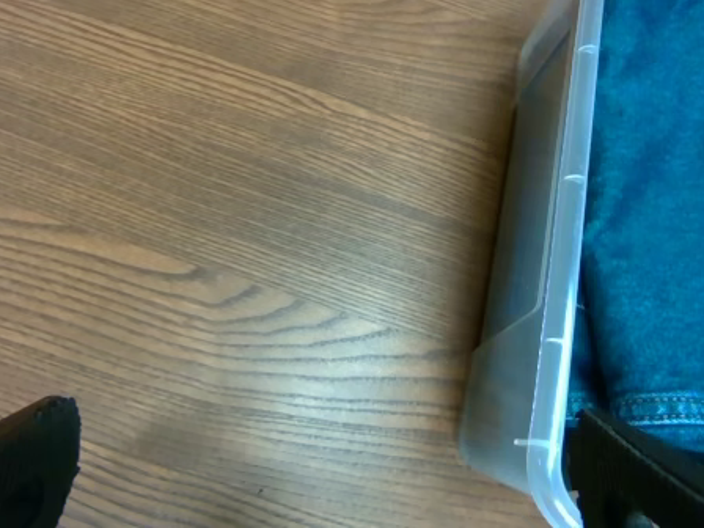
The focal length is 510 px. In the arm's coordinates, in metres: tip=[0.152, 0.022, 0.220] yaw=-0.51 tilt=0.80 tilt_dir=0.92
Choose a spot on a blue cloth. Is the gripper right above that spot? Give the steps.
Blue cloth: pixel (703, 294)
Where the gripper would land: (265, 424)
Offset right in the image ≈ 0.211 m
Offset up in the image ≈ 0.062 m
Image right, in the arm's axes = (cos(yaw), sin(yaw)) = (cos(-0.51), sin(-0.51)) = (0.873, -0.488)
Image up, in the arm's axes = (-sin(yaw), cos(yaw)) = (0.488, 0.873)
Move = offset right · image right + offset up · image up = 0.211 · (0.873, -0.488) + 0.062 · (0.488, 0.873) = (0.214, -0.049) m
Goal = tip + move = (0.152, 0.022) + (0.214, -0.049) = (0.366, -0.027) m
Distance to move = √(0.214² + (-0.049)²) = 0.220 m
Lined up (within 0.02 m)? 0.220 ≥ 0.02, so no
